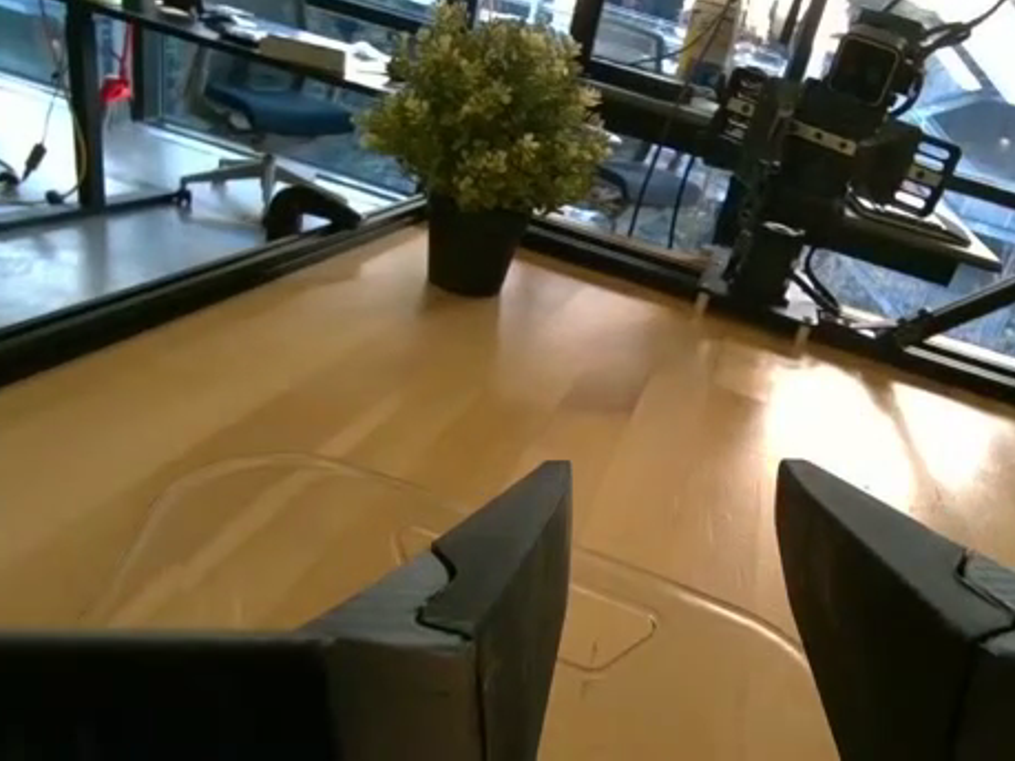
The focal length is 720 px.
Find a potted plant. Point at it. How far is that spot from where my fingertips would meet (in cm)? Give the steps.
Where the fingertips would meet: pixel (681, 495), depth ≈ 11.0 cm
Potted plant: pixel (487, 129), depth ≈ 51.0 cm
Forward = object depth − fingertip depth = 51.0 − 11.0 = 40.0 cm
Right of the fingertips ≈ -10.1 cm
Down from the fingertips ≈ -19.1 cm
Distance = √(forward² + right² + down²) = √(40.0² + (-10.1)² + (-19.1)²) = 45.5 cm
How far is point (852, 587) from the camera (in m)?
0.080
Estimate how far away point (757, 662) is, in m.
0.315
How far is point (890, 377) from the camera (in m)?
0.713
